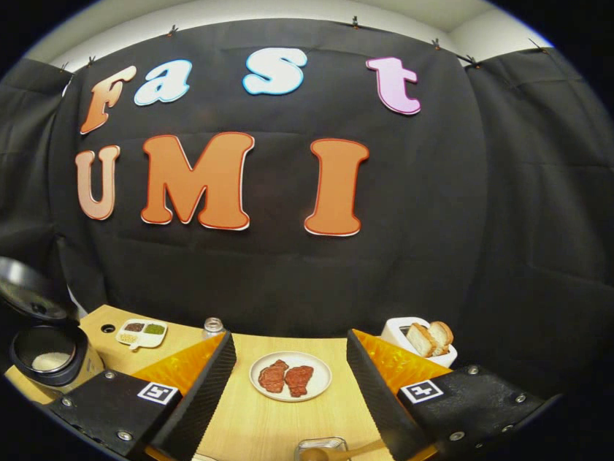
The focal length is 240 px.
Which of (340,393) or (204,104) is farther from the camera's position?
(204,104)

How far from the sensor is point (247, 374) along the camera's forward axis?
1.552 feet

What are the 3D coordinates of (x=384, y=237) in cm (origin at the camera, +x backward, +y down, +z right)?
(-66.9, 2.5, 23.2)

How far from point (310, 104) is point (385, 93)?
251 millimetres

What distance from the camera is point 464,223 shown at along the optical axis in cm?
67.0

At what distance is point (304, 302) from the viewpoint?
69.2 cm

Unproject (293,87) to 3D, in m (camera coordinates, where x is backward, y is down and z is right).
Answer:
(-0.573, -0.485, -0.032)

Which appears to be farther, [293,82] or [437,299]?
[437,299]

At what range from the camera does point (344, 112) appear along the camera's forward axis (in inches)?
23.54

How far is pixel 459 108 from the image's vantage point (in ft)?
1.98

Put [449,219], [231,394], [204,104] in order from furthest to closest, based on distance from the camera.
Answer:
[449,219], [204,104], [231,394]

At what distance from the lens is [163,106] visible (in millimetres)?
543

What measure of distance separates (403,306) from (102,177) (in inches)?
46.58

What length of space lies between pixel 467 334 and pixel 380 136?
2.770 feet

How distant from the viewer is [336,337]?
0.72 meters

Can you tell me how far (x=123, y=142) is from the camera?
55.0cm

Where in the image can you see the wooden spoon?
(331, 457)

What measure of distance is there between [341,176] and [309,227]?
186mm
